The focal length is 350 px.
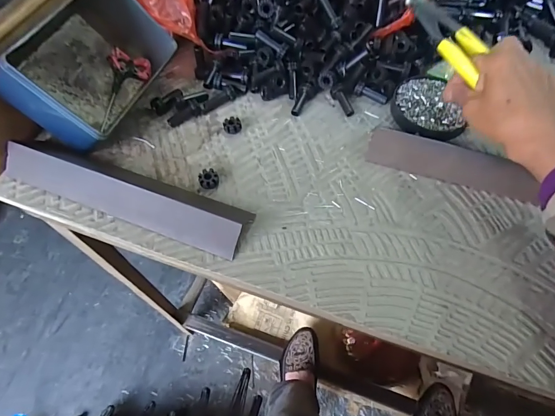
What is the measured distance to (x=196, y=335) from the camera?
1048 mm

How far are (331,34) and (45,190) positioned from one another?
1.128 ft

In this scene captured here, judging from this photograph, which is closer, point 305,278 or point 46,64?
point 305,278

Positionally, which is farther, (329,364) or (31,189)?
(329,364)

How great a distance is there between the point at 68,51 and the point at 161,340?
0.887m

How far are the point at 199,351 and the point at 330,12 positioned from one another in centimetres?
94.6

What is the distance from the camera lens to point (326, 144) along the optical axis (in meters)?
0.375

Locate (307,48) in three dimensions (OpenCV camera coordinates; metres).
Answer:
(0.034, -0.178, 0.396)

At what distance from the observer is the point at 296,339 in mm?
860

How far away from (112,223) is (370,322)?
0.795 ft

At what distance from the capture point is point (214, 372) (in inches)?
39.12

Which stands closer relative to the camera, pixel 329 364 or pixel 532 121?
pixel 532 121

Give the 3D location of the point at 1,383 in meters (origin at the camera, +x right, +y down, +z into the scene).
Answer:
(-0.797, 0.506, 0.998)

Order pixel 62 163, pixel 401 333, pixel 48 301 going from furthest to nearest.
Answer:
pixel 48 301
pixel 62 163
pixel 401 333

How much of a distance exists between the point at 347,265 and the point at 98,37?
14.11 inches

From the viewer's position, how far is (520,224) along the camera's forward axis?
328mm

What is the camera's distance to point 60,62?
356 mm

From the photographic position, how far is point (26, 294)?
1.148 metres

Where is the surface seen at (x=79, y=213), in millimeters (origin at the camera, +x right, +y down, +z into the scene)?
(-183, 5, 324)

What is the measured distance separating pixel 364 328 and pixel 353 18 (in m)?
0.344

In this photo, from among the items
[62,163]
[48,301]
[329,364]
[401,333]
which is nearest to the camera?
[401,333]

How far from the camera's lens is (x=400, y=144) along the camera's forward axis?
0.354 meters

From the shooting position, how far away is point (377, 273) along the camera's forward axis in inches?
11.76
